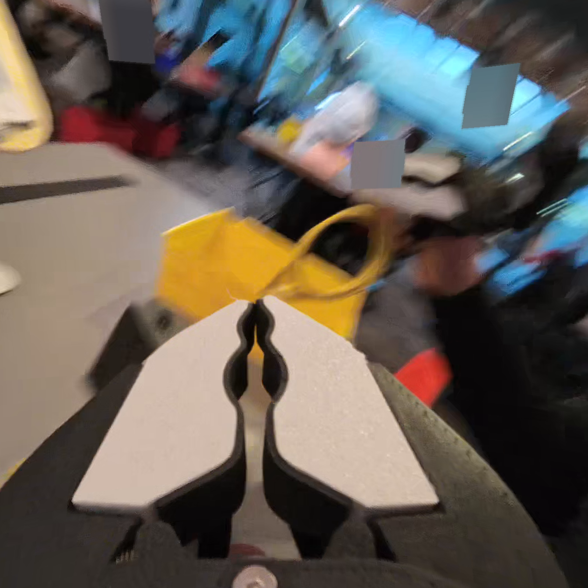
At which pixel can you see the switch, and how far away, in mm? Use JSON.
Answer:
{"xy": [124, 343], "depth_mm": 364}

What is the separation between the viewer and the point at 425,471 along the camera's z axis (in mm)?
68

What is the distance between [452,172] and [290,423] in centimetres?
39.4

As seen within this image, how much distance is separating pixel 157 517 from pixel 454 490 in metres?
0.05

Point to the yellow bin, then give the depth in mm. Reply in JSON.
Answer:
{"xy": [211, 265], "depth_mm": 487}

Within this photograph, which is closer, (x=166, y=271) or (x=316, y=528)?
(x=316, y=528)

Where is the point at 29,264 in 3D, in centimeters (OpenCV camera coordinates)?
(-34.2, -3.5, 45.7)

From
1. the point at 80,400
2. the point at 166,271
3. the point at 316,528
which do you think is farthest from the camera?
the point at 166,271

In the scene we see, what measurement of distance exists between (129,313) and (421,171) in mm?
324

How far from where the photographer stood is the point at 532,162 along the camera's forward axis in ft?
1.23

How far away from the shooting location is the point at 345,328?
25.97 inches

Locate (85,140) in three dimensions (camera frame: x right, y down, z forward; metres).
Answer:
(-1.470, -1.044, 2.601)

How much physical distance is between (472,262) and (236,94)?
4.46 meters

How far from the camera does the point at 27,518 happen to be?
5.3 cm

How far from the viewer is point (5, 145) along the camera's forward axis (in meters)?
0.35

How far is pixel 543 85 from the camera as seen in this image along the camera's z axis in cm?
489.0

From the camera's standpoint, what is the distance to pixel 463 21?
472.9 cm

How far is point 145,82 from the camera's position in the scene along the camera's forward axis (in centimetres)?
318.3
